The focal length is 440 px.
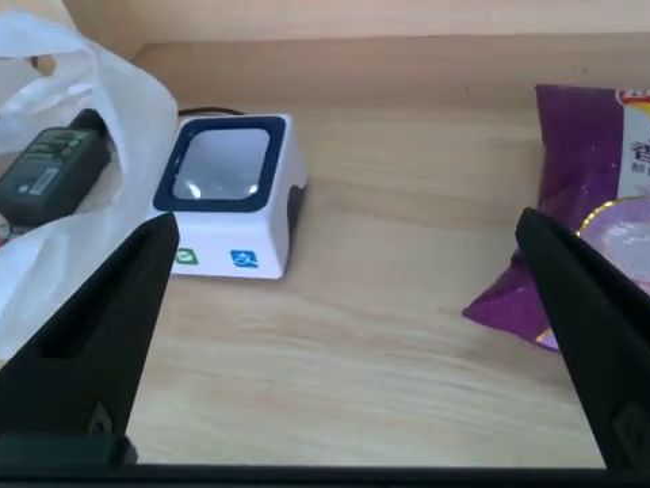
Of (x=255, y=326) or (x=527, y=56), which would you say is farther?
(x=527, y=56)

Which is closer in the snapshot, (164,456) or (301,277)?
(164,456)

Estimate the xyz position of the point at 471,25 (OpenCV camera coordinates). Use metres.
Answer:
(0.161, -0.240, 0.482)

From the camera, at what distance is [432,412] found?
252mm

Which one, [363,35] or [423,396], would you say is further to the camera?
[363,35]

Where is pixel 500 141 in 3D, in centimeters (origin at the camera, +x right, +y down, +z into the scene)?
(15.2, -8.9, 38.4)

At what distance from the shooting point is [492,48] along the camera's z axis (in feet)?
1.56

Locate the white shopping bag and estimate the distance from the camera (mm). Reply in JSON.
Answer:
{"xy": [33, 288], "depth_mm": 245}

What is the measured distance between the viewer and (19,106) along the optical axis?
17.59 inches

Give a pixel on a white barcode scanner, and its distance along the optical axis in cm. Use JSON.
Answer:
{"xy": [230, 197], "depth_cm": 30.0}

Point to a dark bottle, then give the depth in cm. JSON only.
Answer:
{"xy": [46, 166], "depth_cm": 39.0}

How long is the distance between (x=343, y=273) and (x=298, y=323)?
0.05 metres

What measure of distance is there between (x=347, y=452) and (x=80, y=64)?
415 mm

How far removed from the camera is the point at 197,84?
515 millimetres

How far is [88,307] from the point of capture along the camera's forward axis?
86 mm

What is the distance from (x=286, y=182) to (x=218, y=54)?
31.6 centimetres

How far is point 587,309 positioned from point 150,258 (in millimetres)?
95

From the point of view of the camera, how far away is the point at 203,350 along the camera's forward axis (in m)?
0.30

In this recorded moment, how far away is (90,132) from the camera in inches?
16.57

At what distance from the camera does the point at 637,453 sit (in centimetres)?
7.5
